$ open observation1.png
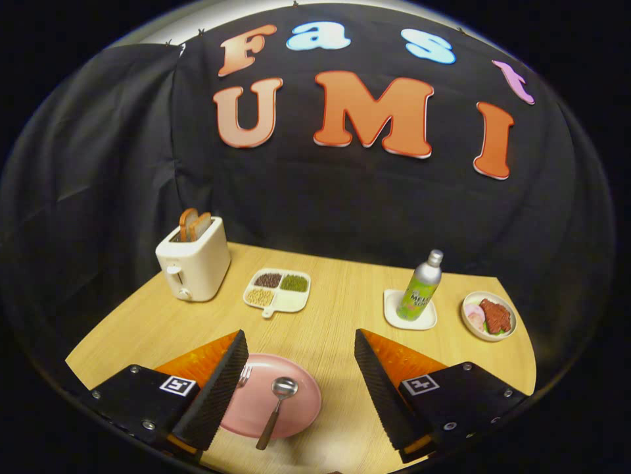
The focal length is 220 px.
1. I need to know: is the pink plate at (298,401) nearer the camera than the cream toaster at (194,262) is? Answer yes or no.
yes
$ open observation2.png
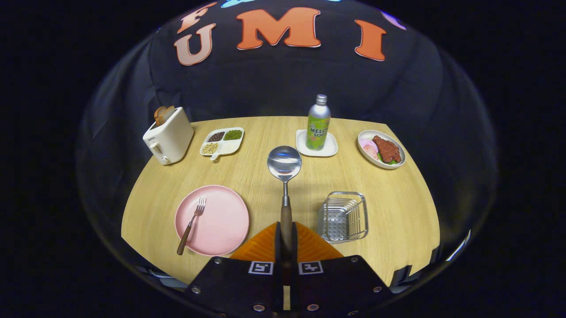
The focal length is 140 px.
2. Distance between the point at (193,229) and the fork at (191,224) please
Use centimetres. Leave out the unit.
1.7
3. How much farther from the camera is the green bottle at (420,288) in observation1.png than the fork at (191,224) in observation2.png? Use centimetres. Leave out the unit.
11.8
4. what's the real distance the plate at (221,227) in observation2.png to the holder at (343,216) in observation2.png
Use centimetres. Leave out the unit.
28.7
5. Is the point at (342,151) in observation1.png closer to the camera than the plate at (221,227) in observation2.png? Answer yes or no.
no
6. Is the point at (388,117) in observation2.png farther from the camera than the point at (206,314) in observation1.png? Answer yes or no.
yes
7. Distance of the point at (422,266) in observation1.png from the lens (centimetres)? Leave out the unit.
39.5
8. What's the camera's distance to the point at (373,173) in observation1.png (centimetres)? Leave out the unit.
61.5
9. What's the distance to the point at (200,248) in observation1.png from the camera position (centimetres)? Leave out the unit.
42.8
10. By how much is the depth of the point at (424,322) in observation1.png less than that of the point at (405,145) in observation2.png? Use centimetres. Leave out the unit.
17.6
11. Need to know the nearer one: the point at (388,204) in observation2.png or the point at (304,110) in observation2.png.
point at (388,204) in observation2.png
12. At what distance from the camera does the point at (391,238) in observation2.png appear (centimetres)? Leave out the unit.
23.7
